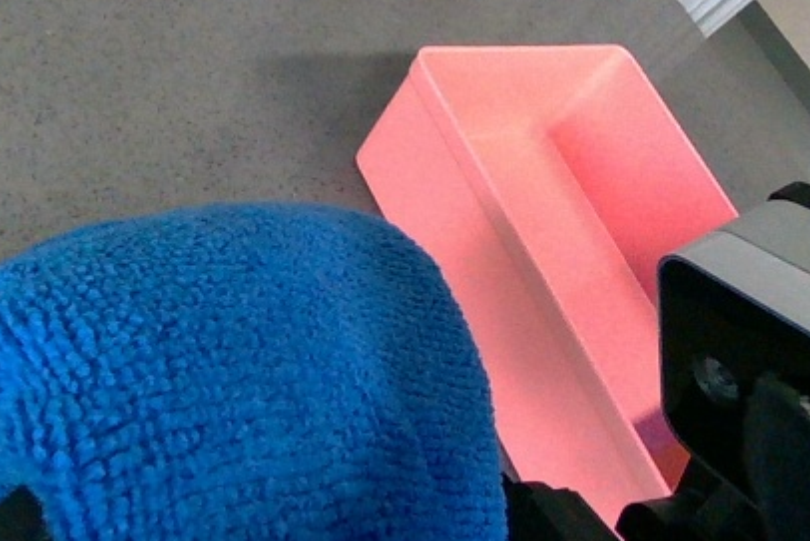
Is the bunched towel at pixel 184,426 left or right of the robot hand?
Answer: left
